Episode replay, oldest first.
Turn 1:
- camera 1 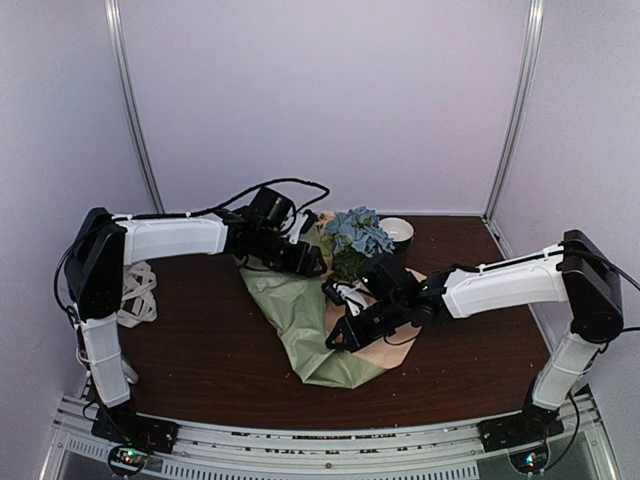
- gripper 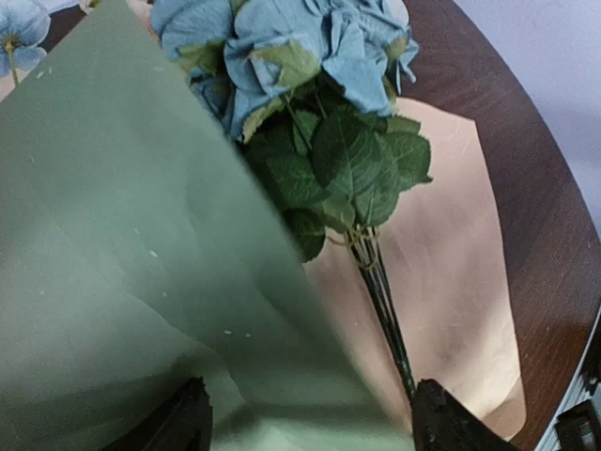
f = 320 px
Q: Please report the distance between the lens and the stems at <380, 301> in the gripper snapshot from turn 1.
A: Roughly 23 centimeters
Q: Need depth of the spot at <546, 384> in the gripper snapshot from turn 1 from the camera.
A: Roughly 29 centimeters
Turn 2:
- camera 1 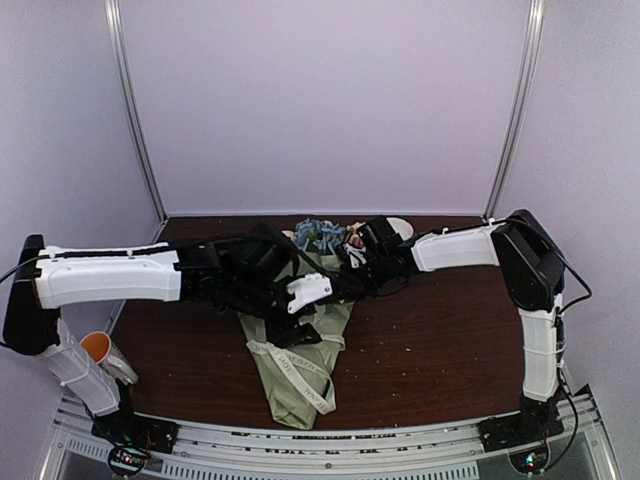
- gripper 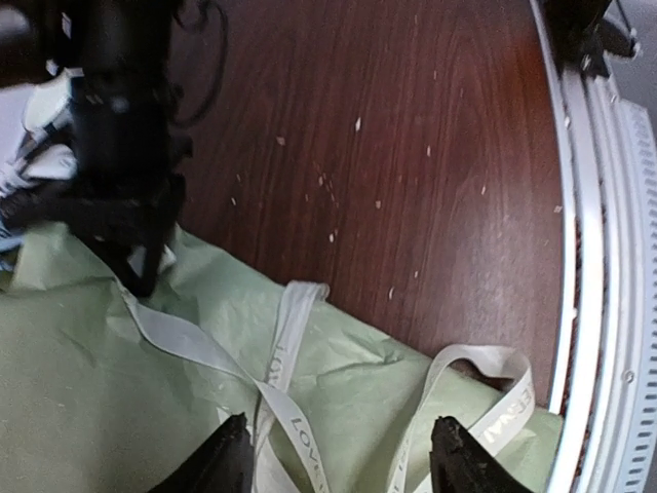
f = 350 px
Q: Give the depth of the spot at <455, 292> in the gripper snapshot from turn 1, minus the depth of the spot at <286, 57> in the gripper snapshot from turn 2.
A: -5 centimeters
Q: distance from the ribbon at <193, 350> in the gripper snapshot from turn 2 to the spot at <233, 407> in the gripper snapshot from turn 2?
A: Roughly 4 centimeters
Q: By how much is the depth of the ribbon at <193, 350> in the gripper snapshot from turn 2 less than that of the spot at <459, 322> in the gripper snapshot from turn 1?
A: 5 centimeters
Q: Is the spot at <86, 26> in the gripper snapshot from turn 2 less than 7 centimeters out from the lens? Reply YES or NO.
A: NO
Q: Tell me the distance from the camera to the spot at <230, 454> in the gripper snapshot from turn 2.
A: Roughly 8 centimeters
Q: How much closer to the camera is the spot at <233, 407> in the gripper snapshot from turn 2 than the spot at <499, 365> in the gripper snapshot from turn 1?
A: 6 centimeters
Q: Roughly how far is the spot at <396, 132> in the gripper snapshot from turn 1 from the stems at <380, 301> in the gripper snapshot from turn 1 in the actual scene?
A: Roughly 12 centimeters
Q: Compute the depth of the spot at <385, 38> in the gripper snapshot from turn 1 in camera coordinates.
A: Roughly 17 centimeters
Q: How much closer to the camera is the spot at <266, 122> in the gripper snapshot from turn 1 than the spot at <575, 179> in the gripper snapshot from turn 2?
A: 8 centimeters
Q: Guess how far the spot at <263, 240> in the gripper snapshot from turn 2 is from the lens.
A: Roughly 27 centimeters
